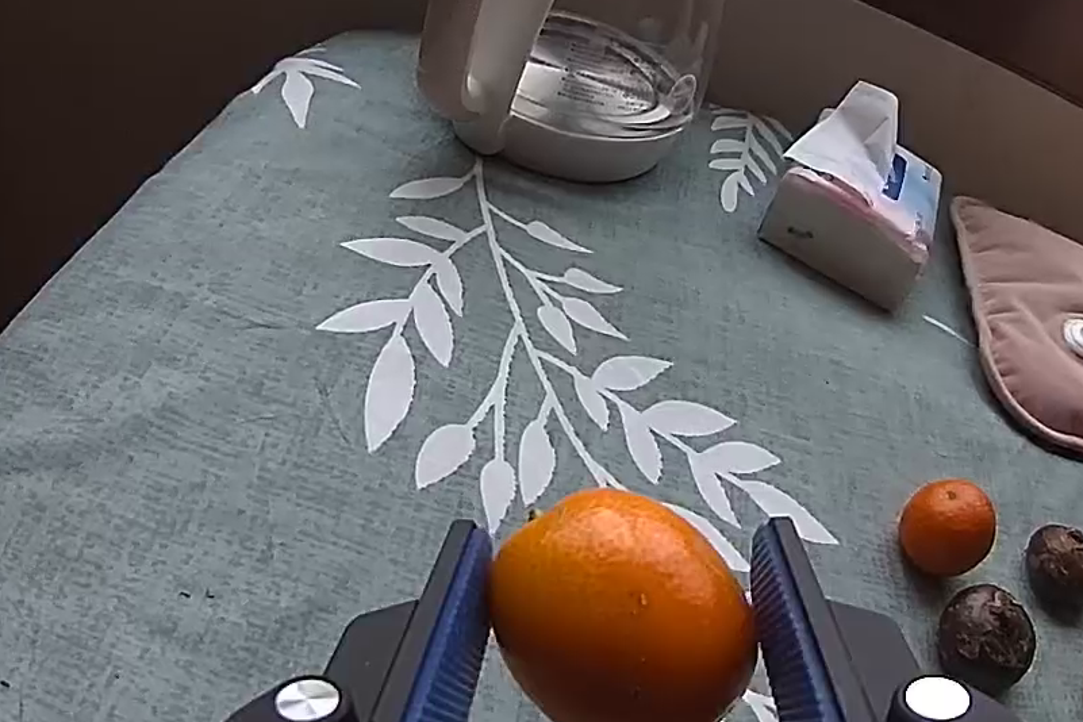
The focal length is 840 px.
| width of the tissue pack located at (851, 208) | 93 mm. |
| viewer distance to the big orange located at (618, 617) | 105 mm. |
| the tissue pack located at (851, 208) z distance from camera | 436 mm. |
